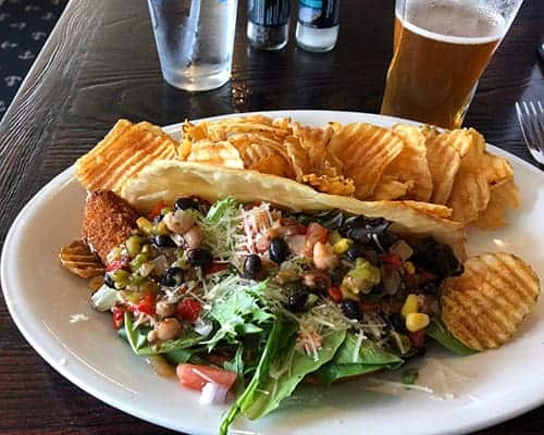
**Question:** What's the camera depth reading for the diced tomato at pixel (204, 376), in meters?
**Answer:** 0.498 m

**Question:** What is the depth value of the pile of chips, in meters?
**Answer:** 0.598 m

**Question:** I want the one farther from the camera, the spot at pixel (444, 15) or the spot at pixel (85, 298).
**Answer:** the spot at pixel (444, 15)

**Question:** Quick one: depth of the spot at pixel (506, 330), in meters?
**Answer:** 0.526 m

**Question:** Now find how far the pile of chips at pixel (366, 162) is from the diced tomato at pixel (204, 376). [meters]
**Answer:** 0.175 m

